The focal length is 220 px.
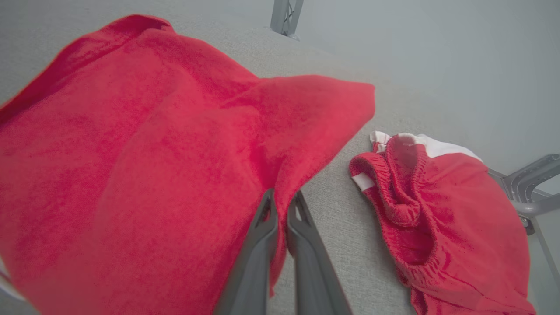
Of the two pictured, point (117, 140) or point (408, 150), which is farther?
point (408, 150)

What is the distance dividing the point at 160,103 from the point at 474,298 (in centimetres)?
24.8

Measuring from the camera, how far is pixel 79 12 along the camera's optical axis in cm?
23.7

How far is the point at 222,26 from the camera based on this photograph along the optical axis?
0.970 ft

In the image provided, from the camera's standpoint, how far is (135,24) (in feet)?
0.54

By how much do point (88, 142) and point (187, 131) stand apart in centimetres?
6.0

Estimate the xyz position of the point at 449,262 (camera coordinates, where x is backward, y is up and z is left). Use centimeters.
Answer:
(-14.5, -6.2, -11.9)

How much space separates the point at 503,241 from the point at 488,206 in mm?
31

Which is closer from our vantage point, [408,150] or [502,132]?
[408,150]

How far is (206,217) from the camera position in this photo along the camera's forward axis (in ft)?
0.36

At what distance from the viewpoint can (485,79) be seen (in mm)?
556

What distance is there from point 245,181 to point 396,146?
0.491 ft

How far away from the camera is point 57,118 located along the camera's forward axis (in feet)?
0.42

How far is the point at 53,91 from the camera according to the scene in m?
0.14

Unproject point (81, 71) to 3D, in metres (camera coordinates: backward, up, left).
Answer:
(-0.149, 0.072, 0.141)

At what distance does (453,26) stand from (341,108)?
0.62 metres

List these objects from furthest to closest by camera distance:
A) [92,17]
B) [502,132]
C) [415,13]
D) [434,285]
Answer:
[502,132] → [415,13] → [92,17] → [434,285]

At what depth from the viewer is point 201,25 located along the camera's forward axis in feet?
0.93

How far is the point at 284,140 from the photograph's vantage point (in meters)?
0.12

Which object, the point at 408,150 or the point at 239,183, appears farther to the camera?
the point at 408,150

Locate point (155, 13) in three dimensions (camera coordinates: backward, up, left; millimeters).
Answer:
(-273, 206, 160)

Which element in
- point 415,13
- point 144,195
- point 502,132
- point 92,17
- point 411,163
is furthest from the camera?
point 502,132

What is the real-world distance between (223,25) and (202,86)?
20.5cm
